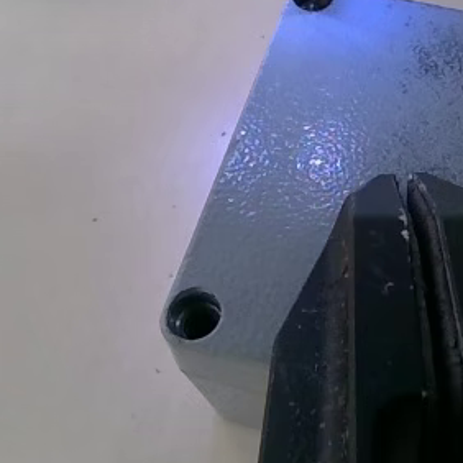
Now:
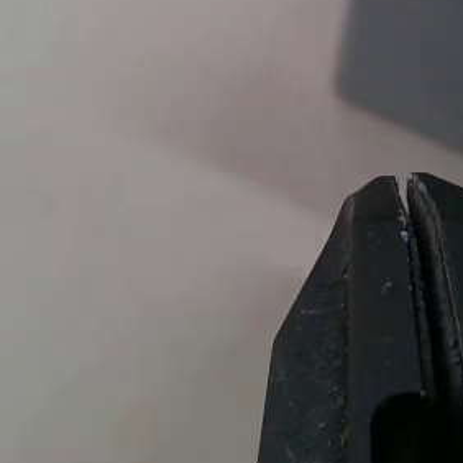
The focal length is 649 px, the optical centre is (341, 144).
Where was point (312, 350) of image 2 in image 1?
on the gripper
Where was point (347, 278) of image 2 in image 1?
on the gripper
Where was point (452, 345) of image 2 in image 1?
on the gripper
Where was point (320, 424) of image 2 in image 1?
on the gripper
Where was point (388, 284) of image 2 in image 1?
on the gripper
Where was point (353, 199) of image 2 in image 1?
on the gripper
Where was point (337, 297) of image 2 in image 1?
on the gripper
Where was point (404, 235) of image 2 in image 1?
on the gripper
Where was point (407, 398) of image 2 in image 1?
on the gripper
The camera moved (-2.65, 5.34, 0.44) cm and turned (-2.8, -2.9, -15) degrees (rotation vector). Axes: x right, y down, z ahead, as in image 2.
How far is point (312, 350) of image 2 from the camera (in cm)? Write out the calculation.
Same point in image 1: it moves with the camera, so can't triangulate
Estimated depth ≈ 6.3 cm
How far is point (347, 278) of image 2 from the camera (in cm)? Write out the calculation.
Same point in image 1: it moves with the camera, so can't triangulate
Estimated depth ≈ 7.0 cm
